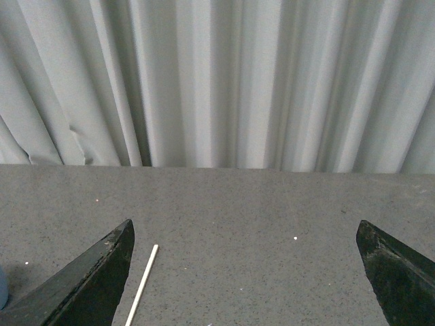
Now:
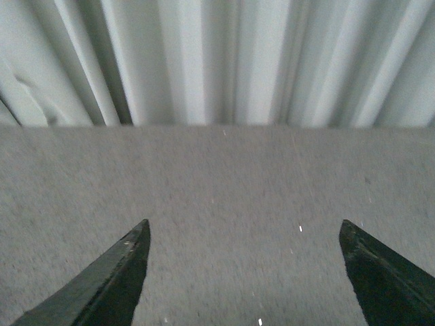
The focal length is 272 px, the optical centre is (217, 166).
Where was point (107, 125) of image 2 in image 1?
[132, 165]
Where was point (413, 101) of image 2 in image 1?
[383, 152]
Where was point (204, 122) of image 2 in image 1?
[210, 166]
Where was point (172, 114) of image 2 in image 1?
[185, 160]
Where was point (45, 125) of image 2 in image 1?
[83, 164]
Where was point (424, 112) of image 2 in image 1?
[393, 160]
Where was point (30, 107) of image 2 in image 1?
[74, 150]
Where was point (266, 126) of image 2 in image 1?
[261, 169]
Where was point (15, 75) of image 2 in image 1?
[70, 124]
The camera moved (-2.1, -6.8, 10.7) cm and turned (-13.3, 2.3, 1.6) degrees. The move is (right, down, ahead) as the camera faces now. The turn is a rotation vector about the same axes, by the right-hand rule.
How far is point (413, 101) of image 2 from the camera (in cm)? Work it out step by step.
Match in image 1: (383, 152)
Lens distortion: small
Corrected for the turn = (383, 152) rotated by (13.3, -2.3, -1.6) degrees = (373, 83)
Disparity in x = 373 − 413 = -40 px
Pixels from centre = 373 − 217 = 156 px
Depth = (focal length × move right − pixels from centre × move ahead) / disparity = (272 × (-2.1) − 156 × 10.7) / (-40) = (-571.2 − 1669.2) / (-40) = -2240.4 / (-40) = 56.0 cm
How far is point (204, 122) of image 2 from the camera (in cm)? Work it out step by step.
Match in image 1: (210, 166)
Lens distortion: small
Corrected for the turn = (210, 166) rotated by (13.3, -2.3, -1.6) degrees = (198, 102)
Disparity in y = 102 − 122 = -20 px
Pixels from centre = 102 − 166 = -64 px
Depth = (focal length × move down − pixels from centre × move ahead) / disparity = (272 × (-6.8) − (-64) × 10.7) / (-20) = (-1849.6 − (-684.8)) / (-20) = -1164.8 / (-20) = 58.2 cm
